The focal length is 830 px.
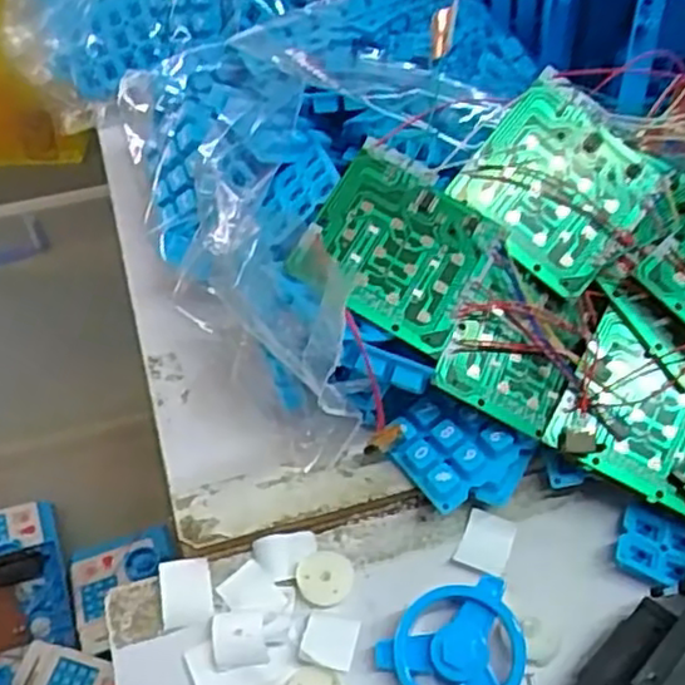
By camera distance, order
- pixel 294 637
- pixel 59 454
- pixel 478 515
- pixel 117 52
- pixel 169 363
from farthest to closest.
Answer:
pixel 59 454 → pixel 117 52 → pixel 169 363 → pixel 478 515 → pixel 294 637

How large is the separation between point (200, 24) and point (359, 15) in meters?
0.123

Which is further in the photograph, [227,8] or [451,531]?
[227,8]

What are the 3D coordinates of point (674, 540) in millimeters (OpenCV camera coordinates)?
(136, 81, 338)

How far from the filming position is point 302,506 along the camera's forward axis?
350mm

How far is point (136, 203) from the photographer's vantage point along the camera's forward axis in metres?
0.487

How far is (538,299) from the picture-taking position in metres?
0.357

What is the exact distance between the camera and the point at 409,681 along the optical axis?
1.003 feet

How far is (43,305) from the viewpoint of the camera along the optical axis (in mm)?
1169

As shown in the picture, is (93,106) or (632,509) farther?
(93,106)

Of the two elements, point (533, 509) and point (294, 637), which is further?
point (533, 509)

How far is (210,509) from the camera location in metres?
0.352

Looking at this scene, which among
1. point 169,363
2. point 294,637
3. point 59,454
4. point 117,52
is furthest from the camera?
point 59,454

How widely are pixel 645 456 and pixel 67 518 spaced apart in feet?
3.308

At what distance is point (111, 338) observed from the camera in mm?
1182

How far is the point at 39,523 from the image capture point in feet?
3.533

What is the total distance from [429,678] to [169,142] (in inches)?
11.10

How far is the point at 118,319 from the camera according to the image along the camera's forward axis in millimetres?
1169

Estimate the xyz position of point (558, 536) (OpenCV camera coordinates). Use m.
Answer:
(0.092, 0.082, 0.349)

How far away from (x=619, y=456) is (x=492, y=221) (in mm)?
111

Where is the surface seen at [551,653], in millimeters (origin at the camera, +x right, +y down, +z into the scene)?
(80, 119, 314)

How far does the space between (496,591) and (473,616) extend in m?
0.013

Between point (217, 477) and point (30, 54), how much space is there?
33.8 centimetres
